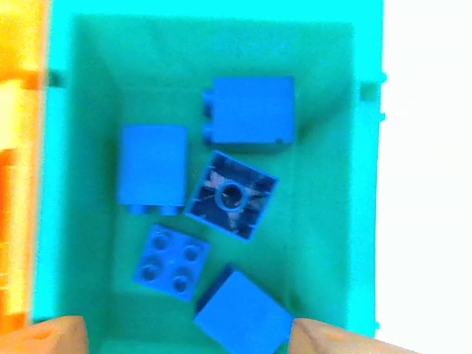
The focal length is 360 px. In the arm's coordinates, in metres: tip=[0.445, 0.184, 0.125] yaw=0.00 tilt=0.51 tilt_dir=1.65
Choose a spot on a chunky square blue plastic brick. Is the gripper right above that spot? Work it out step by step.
Chunky square blue plastic brick: at (174, 255)
Where the gripper would land: (195, 280)
Gap right in the image ≈ -0.011 m
Gap up in the image ≈ 0.012 m
Image right, in the arm's axes = (cos(yaw), sin(yaw)) = (cos(0.00), sin(0.00)) = (1.000, 0.000)
Image up, in the arm's axes = (-sin(yaw), cos(yaw)) = (0.000, 1.000)
Move = gap right × image right + gap up × image up = -0.011 × (1.000, 0.000) + 0.012 × (0.000, 1.000) = (-0.011, 0.012) m
New position = tip + move = (0.445, 0.184) + (-0.011, 0.012) = (0.434, 0.196) m
Length of the move = √((-0.011)² + 0.012²) = 0.016 m
Lined up (within 0.02 m)? 0.016 < 0.02, so yes
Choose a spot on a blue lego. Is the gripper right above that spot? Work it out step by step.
Blue lego: at (237, 315)
Where the gripper would land: (195, 280)
Gap right in the image ≈ 0.020 m
Gap up in the image ≈ -0.015 m
Image right, in the arm's axes = (cos(yaw), sin(yaw)) = (cos(0.00), sin(0.00)) = (1.000, 0.000)
Image up, in the arm's axes = (-sin(yaw), cos(yaw)) = (0.000, 1.000)
Move = gap right × image right + gap up × image up = 0.020 × (1.000, 0.000) + (-0.015) × (0.000, 1.000) = (0.020, -0.015) m
New position = tip + move = (0.445, 0.184) + (0.020, -0.015) = (0.465, 0.169) m
Length of the move = √(0.020² + (-0.015)²) = 0.025 m
Lined up (within 0.02 m)? 0.025 ≥ 0.02, so no
